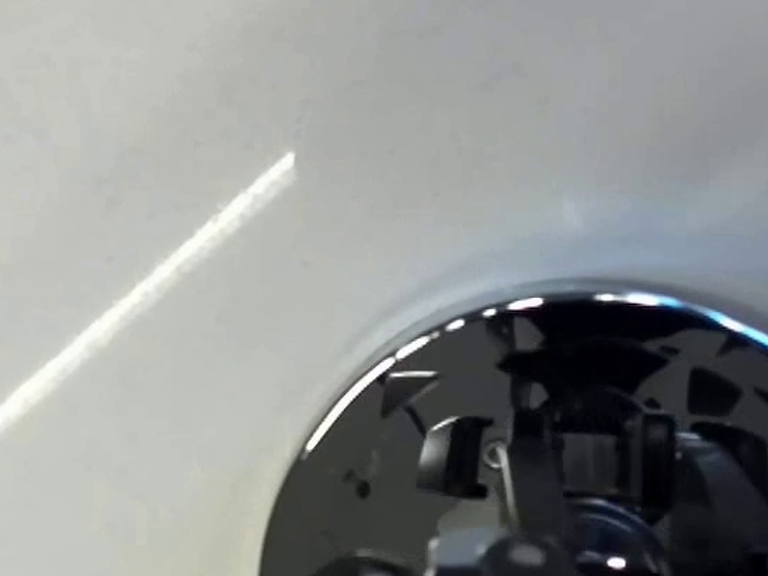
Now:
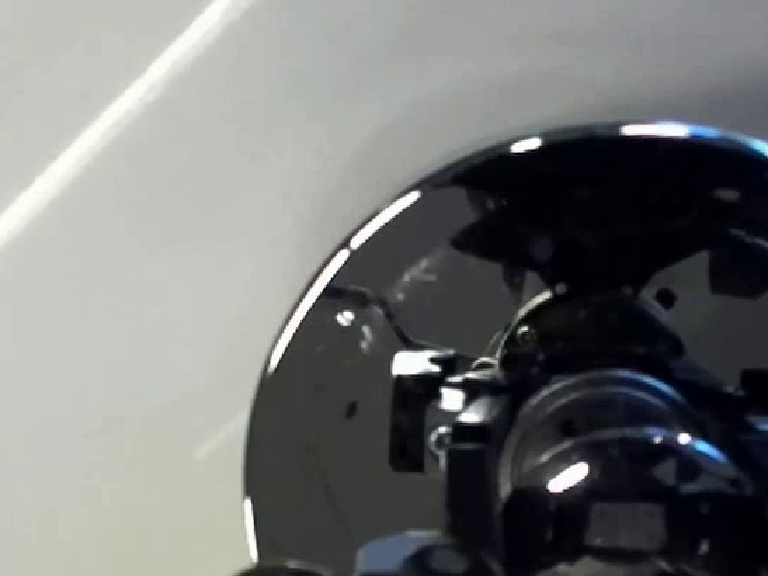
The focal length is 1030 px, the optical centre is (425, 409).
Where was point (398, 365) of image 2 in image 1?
out of view
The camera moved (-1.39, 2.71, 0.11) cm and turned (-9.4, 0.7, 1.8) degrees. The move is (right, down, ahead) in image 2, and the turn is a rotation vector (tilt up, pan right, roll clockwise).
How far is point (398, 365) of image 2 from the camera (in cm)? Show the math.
Same point in image 1: out of view, so can't triangulate
Depth ~ 19.5 cm
